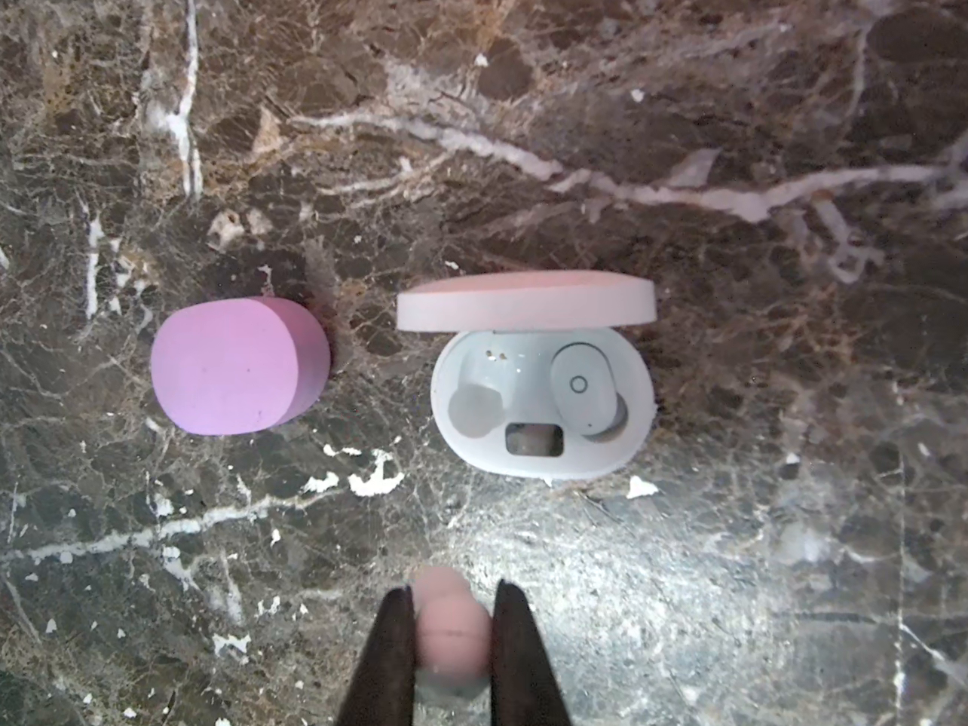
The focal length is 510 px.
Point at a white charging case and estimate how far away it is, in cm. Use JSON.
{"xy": [540, 381], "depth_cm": 13.5}
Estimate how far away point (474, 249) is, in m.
0.16
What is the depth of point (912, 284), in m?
0.12
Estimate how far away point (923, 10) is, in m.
0.12
